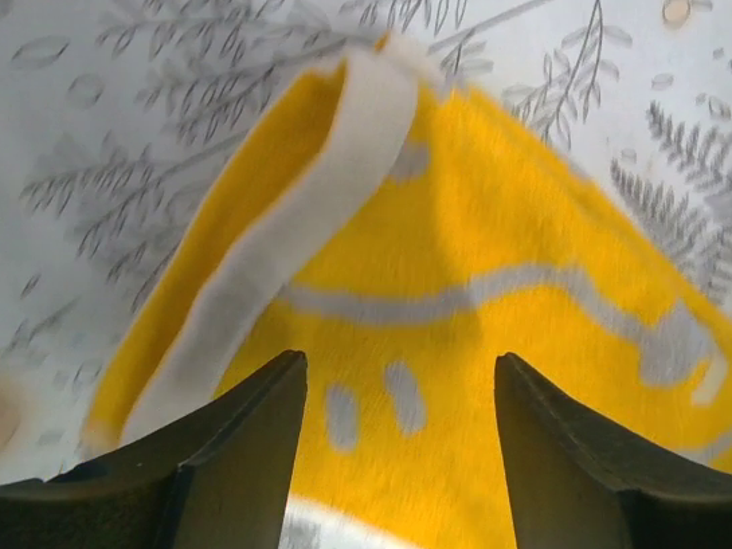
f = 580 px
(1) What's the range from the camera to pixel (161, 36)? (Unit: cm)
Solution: 13.9
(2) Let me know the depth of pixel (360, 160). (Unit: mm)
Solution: 147
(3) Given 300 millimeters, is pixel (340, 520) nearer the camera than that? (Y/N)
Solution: Y
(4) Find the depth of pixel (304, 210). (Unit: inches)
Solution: 5.8
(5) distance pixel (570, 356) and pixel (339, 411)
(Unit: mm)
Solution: 73
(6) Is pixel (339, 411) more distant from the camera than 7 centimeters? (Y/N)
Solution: Y
